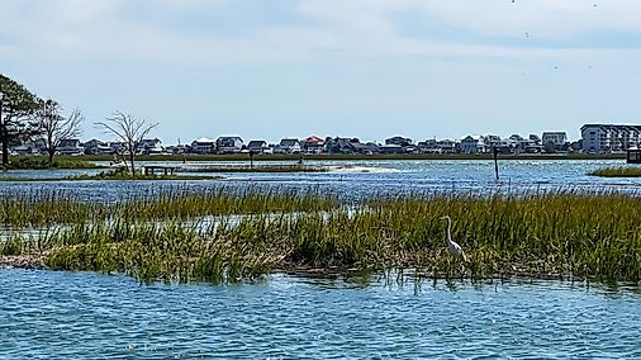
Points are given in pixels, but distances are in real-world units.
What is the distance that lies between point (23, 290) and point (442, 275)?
7714mm

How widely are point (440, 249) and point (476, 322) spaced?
21.7ft

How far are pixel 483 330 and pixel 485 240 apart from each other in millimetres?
7820

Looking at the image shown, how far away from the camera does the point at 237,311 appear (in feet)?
60.8

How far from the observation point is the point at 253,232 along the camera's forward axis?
83.3ft

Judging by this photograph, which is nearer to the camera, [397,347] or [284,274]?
[397,347]

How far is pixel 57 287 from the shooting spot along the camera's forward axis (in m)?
21.1

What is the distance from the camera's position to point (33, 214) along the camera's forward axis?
1343 inches

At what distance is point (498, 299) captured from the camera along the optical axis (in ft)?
65.5

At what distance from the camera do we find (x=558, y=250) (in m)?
23.6

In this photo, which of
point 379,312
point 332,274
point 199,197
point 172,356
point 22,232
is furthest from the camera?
point 199,197

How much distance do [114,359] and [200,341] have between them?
4.89ft

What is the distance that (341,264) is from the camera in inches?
932

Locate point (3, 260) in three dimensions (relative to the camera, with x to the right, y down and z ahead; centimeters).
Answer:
(-634, 161, 2403)

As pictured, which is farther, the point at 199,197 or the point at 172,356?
the point at 199,197

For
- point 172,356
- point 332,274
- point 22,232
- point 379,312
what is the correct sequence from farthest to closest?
point 22,232 → point 332,274 → point 379,312 → point 172,356

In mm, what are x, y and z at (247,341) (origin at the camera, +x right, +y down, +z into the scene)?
(-976, 2165, 15992)

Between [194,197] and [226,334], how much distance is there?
72.3 ft

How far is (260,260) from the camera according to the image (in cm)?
2307

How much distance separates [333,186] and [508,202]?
35619 millimetres

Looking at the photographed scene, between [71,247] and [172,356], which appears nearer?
[172,356]

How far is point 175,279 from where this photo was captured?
72.3 feet

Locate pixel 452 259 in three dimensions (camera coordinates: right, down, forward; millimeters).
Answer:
(2582, 1544, 23219)
